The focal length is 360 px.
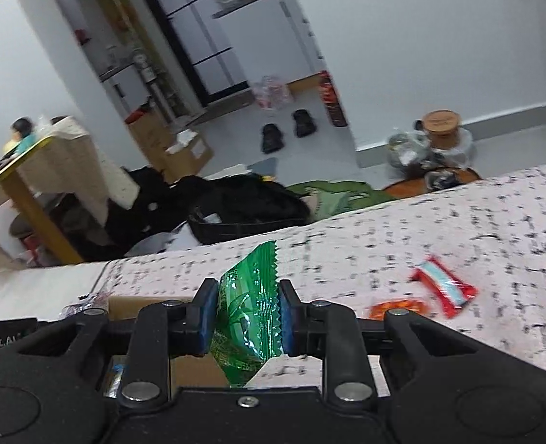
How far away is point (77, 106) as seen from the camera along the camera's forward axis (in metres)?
1.496

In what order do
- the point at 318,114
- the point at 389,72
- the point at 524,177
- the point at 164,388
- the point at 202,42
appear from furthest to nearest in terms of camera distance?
1. the point at 202,42
2. the point at 318,114
3. the point at 389,72
4. the point at 524,177
5. the point at 164,388

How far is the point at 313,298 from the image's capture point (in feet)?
1.227

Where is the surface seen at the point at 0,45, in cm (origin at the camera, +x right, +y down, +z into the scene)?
(-130.5, -83.2, 121.7)

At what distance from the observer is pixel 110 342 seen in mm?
84

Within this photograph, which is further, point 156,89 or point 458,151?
point 156,89

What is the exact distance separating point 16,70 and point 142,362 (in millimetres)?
1930

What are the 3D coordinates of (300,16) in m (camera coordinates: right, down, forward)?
(0.204, -1.353, 2.122)

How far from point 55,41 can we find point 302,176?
1372 millimetres

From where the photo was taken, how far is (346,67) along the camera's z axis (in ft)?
3.870

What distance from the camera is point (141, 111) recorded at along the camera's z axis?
1.929 metres

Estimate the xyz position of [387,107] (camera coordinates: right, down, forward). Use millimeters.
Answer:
(426, -414, 1242)

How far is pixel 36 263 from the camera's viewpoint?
1.309 metres

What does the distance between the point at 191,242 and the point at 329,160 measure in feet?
2.343

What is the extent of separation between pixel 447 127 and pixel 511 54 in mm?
400

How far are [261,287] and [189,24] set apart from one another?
3240 mm

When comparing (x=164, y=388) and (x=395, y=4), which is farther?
(x=395, y=4)

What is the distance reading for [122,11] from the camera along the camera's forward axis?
2.642m

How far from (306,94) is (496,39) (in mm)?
1478

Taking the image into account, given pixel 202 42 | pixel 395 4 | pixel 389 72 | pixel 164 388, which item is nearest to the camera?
pixel 164 388

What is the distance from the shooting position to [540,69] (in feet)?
3.178

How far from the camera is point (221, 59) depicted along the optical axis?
9.660ft

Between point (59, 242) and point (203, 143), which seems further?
point (203, 143)
